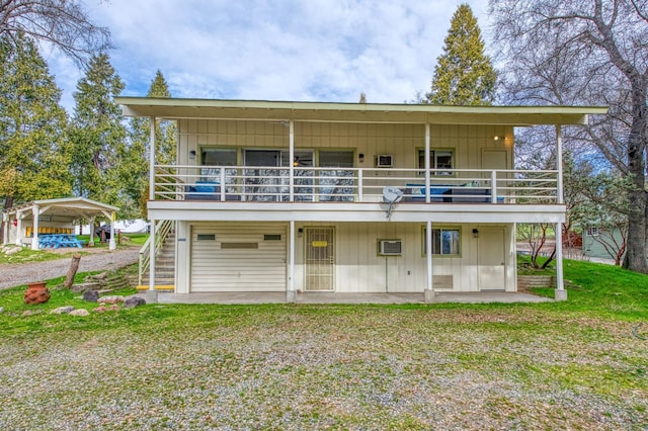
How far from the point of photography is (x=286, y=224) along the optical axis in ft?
32.1

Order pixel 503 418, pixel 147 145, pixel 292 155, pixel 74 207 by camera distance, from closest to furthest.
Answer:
1. pixel 503 418
2. pixel 292 155
3. pixel 74 207
4. pixel 147 145

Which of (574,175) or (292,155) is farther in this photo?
(574,175)

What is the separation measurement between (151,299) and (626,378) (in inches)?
345

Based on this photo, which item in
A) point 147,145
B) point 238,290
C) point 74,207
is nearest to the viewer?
point 238,290

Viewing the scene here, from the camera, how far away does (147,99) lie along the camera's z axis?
7.68 m

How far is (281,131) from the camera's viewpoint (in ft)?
32.1

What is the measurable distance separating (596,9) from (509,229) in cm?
801

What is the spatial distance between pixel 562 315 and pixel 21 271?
17.8 m

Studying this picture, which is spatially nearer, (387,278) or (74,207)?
(387,278)

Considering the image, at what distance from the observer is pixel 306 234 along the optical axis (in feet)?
32.3

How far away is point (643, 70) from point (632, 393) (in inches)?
474

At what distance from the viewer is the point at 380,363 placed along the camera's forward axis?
4383mm

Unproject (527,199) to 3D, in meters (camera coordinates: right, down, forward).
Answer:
(7.65, -0.59, 12.51)

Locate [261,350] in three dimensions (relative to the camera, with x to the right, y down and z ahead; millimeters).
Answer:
(-916, 1989, 4887)

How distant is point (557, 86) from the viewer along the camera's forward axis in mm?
12273

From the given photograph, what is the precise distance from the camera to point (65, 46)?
9.75m

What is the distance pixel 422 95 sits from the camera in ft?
85.5

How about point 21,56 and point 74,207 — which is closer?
point 21,56

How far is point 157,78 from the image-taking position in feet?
108

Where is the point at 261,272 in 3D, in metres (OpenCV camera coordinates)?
(-1.85, 1.70, 9.86)

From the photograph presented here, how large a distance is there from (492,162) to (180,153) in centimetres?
934

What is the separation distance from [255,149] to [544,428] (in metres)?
8.89
